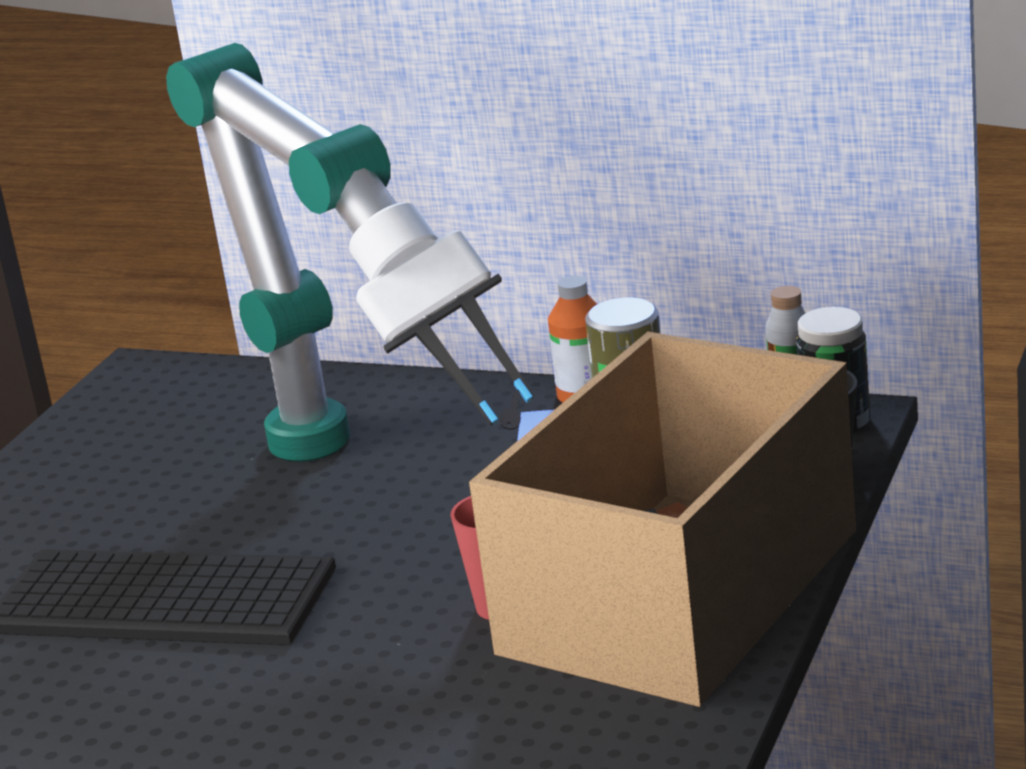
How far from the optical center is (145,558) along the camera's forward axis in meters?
2.101

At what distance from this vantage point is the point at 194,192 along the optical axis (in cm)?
513.5

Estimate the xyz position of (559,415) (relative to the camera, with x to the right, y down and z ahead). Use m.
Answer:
(0.040, 0.027, 1.928)

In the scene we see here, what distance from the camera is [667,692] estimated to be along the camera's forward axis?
182.1 cm

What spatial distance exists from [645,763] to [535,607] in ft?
0.590

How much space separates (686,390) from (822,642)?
31.96 inches

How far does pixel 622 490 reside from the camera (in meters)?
2.044

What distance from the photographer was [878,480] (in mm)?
2105

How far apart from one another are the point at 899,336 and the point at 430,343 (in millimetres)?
740

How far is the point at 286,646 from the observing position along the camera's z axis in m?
1.964

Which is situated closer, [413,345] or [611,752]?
[611,752]

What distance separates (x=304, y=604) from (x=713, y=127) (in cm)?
80.9

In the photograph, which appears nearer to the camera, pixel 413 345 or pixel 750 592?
pixel 750 592

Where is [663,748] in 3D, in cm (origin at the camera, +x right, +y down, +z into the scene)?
(11.9, 28.8, 176.4)

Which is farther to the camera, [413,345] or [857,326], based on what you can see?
[413,345]

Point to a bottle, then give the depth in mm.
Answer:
(570, 336), 2281 mm

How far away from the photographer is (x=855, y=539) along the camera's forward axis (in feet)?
6.642

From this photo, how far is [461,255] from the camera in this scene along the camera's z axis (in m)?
2.020
